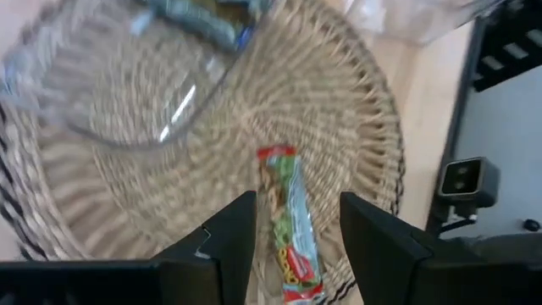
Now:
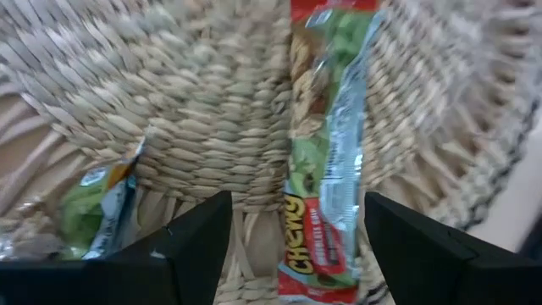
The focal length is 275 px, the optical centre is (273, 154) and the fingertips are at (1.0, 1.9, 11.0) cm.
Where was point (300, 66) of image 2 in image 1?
[268, 185]
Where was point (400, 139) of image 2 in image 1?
[330, 201]
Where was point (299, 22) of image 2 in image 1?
[263, 161]
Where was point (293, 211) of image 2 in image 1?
[281, 254]
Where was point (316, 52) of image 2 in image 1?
[274, 176]
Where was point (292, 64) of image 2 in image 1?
[264, 184]
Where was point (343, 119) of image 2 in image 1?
[295, 202]
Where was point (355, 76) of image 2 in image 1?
[295, 181]
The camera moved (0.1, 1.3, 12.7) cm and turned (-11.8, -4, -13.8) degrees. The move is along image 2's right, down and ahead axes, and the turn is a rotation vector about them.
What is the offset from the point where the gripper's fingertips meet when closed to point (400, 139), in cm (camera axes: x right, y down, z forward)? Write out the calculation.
Same point in image 1: (330, 201)
Lens distortion: small
Corrected for the turn = (330, 201) rotated by (11.8, 4, 13.8) degrees = (343, 159)
Shift in x = 343 - 400 = -57 px
Pixels from centre = 343 - 273 = 70 px
Depth = (focal length * move right - pixels from centre * move ahead) / shift = (275 * 0.1 - 70 * 12.7) / (-57) = (27.5 - 889) / (-57) = -861.5 / (-57) = 15.1 cm
Right of the camera = (x - centre x) * depth / focal length = (400 - 273) * 15.1 / 275 = 7.0 cm
Down from the camera = (y - centre y) * depth / focal length = (139 - 154) * 15.1 / 275 = -0.8 cm
Offset = (right, down, depth) - fingertips = (7.0, -0.8, 15.1) - (1.0, 1.9, 11.0) = (6.0, -2.7, 4.1) cm
Between the fingers? no
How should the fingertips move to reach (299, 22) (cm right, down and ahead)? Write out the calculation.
Same point in image 1: (263, 161)
Lens distortion: small
Corrected for the turn = (263, 161) rotated by (11.8, 4, 13.8) degrees = (288, 104)
Shift in y = 104 - 22 = 82 px
Pixels from centre = 104 - 154 = -50 px
Depth = (focal length * move down - pixels from centre * move ahead) / shift = (275 * 1.3 - (-50) * 12.7) / 82 = (357.5 - (-635)) / 82 = 992.5 / 82 = 12.1 cm
Right of the camera = (x - centre x) * depth / focal length = (299 - 273) * 12.1 / 275 = 1.1 cm
Down from the camera = (y - centre y) * depth / focal length = (22 - 154) * 12.1 / 275 = -5.8 cm
Offset = (right, down, depth) - fingertips = (1.1, -5.8, 12.1) - (1.0, 1.9, 11.0) = (0.1, -7.7, 1.1) cm
Between the fingers? no
